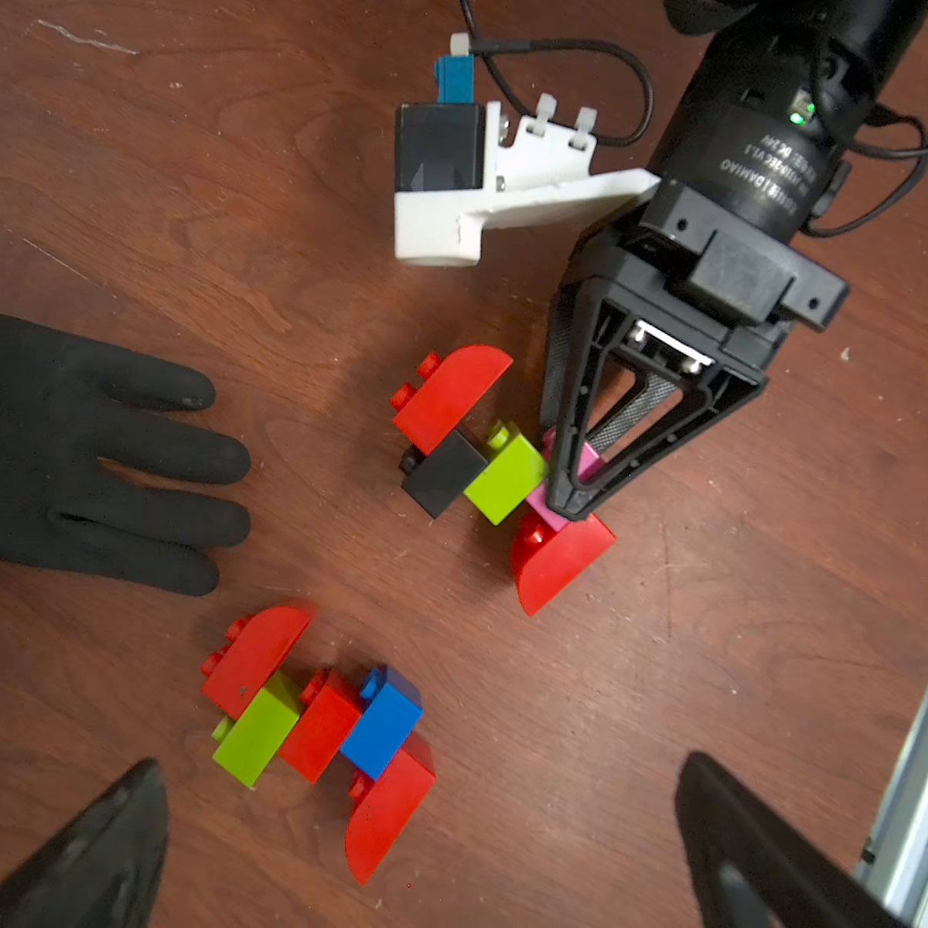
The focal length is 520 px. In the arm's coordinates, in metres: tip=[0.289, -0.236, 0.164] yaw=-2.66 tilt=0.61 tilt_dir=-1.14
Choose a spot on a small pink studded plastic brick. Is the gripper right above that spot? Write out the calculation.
Small pink studded plastic brick: pixel (537, 501)
Going straight down, the gripper lands at: (417, 634)
Gap right in the picture ≈ 0.049 m
Gap up in the picture ≈ 0.055 m
Picture right, in the arm's axes = (cos(yaw), sin(yaw)) = (cos(-2.66), sin(-2.66)) = (-0.886, -0.463)
Picture up, in the arm's axes = (-sin(yaw), cos(yaw)) = (0.463, -0.886)
Move = gap right × picture right + gap up × picture up = 0.049 × (-0.886, -0.463) + 0.055 × (0.463, -0.886) = (-0.018, -0.071) m
Goal = tip + move = (0.289, -0.236) + (-0.018, -0.071) = (0.271, -0.307) m
Length of the move = √((-0.018)² + (-0.071)²) = 0.073 m
Lined up (within 0.02 m)? 0.073 ≥ 0.02, so no
